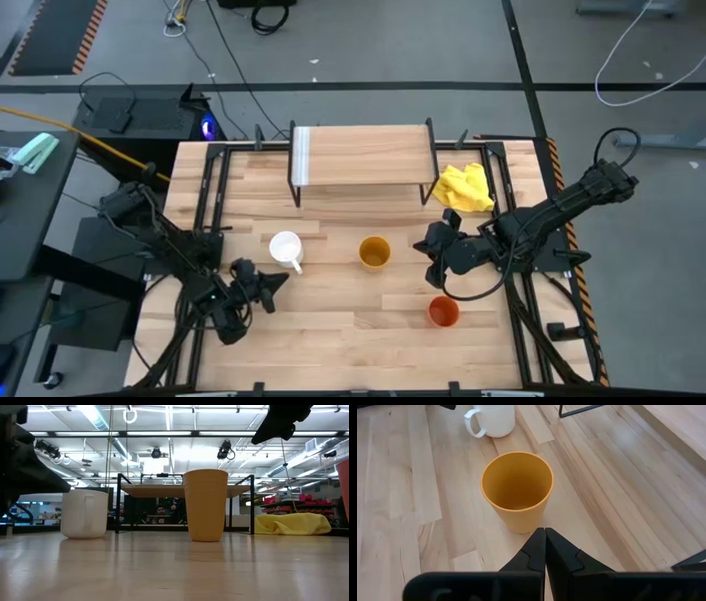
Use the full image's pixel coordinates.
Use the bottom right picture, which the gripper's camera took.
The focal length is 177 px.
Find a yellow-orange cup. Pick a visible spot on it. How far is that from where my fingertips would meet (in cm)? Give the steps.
Where the fingertips would meet: pixel (547, 534), depth ~ 10.9 cm
Yellow-orange cup: pixel (516, 489), depth ~ 27.4 cm
Forward = object depth - fingertip depth = 27.4 - 10.9 = 16.5 cm
Right of the fingertips ~ -3.1 cm
Down from the fingertips ~ -4.3 cm
Straight-line distance = sqrt(forward**2 + right**2 + down**2) = sqrt(16.5**2 + (-3.1)**2 + (-4.3)**2) = 17.3 cm
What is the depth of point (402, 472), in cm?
36.9
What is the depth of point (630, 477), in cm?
35.9
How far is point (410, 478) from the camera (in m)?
0.36
